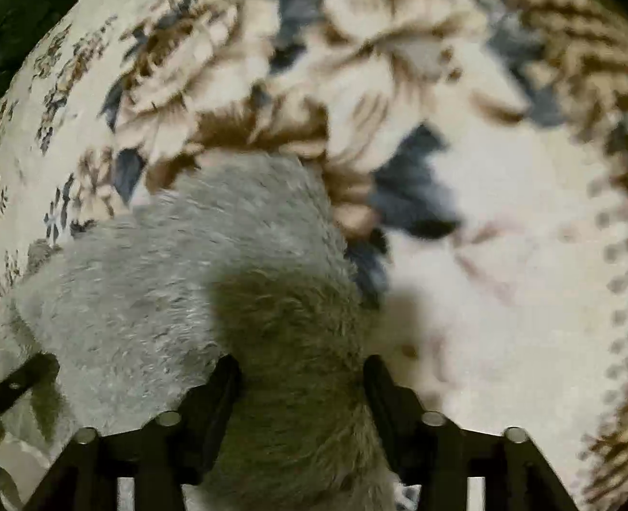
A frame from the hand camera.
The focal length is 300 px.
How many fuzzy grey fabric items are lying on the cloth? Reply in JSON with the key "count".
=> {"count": 1}
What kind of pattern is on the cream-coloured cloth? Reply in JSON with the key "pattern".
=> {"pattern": "floral"}
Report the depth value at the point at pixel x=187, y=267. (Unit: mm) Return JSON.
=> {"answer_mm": 127}
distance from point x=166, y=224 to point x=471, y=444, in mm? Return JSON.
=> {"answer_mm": 152}
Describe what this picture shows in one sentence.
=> A gripper with black jaws reaches over a fuzzy grey piece of fabric lying on a cream cloth with flowers in brown and blue.
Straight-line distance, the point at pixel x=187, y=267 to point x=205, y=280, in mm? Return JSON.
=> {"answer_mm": 13}
